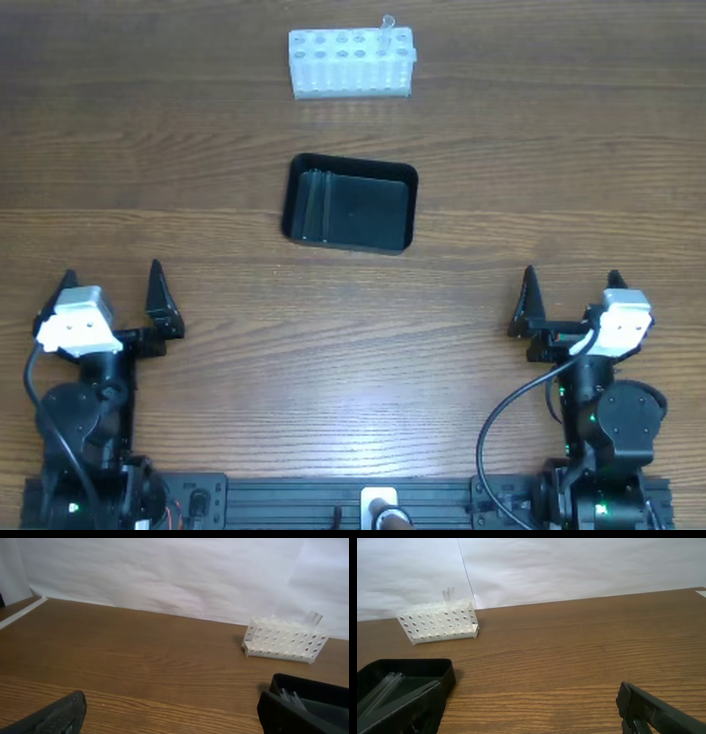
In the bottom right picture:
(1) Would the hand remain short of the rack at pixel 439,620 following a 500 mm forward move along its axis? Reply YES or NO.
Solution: NO
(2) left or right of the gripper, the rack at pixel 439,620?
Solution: I'm going with left.
